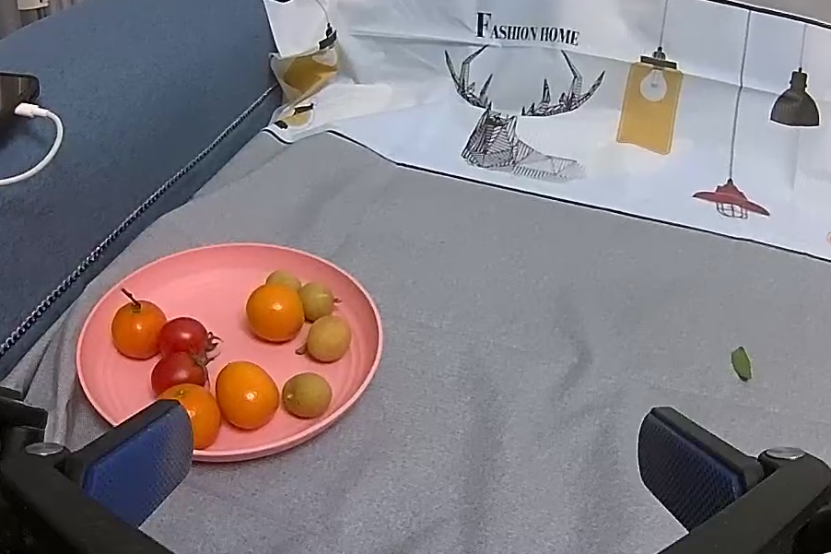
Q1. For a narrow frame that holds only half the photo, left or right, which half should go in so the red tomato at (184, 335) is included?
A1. left

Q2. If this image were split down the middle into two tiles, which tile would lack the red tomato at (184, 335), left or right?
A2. right

